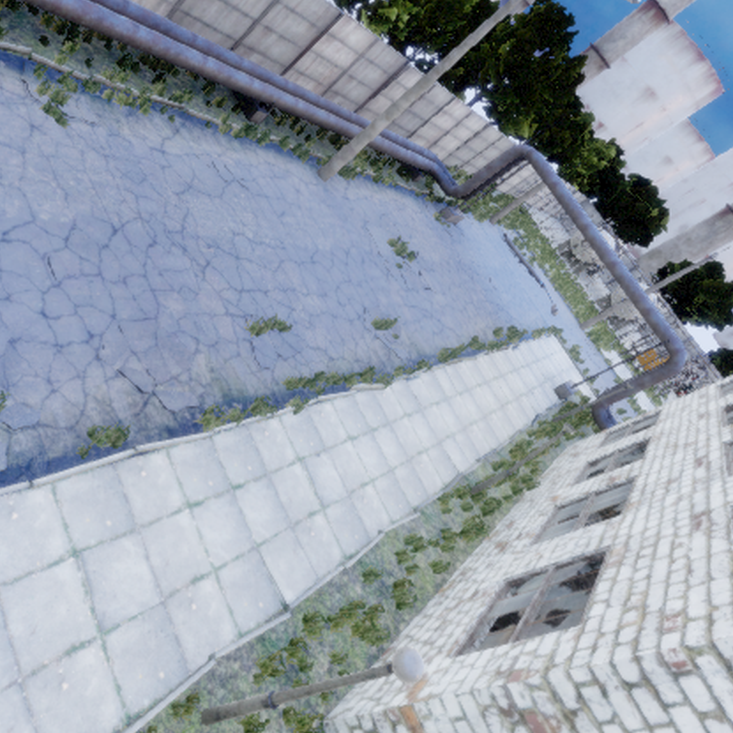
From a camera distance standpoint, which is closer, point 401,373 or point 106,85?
point 106,85

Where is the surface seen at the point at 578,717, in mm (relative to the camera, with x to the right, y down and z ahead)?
(2283, 3856, 7271)

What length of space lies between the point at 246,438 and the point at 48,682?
16.2 ft

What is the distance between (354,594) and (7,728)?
6160mm

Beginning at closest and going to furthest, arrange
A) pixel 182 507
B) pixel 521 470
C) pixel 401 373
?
1. pixel 182 507
2. pixel 401 373
3. pixel 521 470

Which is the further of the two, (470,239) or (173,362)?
(470,239)

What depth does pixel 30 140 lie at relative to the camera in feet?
31.7

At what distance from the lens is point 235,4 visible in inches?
647

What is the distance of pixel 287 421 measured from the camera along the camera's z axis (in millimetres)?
11790

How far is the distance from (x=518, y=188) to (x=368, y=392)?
40.1 m

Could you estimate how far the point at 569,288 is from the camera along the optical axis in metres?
45.4

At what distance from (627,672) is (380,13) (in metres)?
24.5

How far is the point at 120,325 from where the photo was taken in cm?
934

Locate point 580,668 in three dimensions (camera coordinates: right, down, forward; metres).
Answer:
(2.30, 3.30, 7.18)

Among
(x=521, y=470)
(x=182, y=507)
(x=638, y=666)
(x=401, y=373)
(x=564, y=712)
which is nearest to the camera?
(x=638, y=666)

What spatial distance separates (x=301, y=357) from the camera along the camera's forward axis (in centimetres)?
1330

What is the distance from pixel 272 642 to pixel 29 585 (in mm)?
3862

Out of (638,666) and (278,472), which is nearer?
(638,666)

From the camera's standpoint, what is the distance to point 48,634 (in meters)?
6.54

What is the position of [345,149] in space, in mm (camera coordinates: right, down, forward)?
(-777, -7653, 19082)

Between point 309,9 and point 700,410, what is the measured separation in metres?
17.9

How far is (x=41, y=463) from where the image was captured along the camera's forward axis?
23.9ft

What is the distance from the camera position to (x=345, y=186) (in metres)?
21.2
